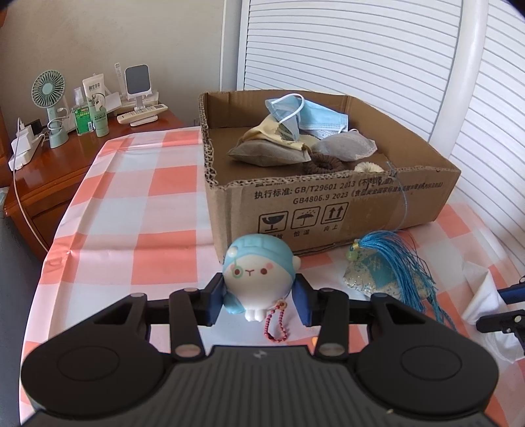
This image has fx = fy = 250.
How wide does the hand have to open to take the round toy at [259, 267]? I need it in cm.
approx. 4.0 centimetres
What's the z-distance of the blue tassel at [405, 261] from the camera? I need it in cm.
approx. 16.0 centimetres
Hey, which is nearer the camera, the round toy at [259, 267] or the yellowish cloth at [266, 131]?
the round toy
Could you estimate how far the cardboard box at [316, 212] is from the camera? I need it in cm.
approx. 16.9 centimetres
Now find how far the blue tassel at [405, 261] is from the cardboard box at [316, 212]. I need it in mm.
approx. 80 millimetres
